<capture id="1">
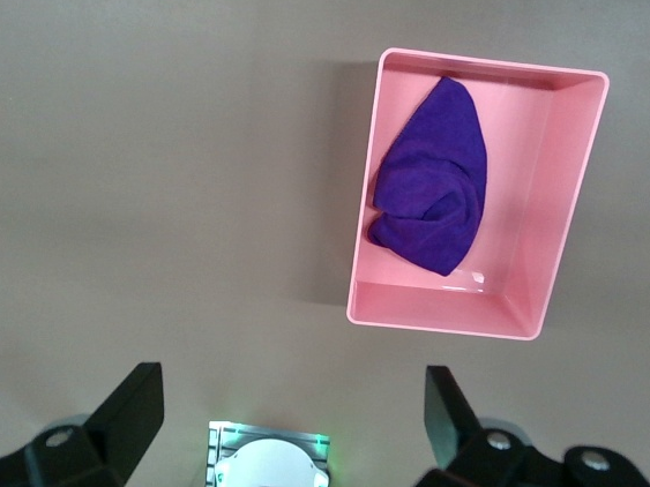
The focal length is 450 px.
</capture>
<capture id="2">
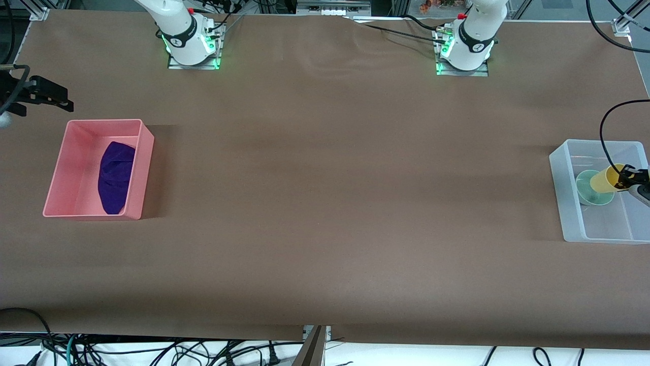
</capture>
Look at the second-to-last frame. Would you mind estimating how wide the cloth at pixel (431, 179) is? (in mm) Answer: 140 millimeters
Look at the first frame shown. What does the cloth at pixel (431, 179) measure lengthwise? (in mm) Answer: 226 millimeters
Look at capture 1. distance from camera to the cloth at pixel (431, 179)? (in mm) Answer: 560 millimeters
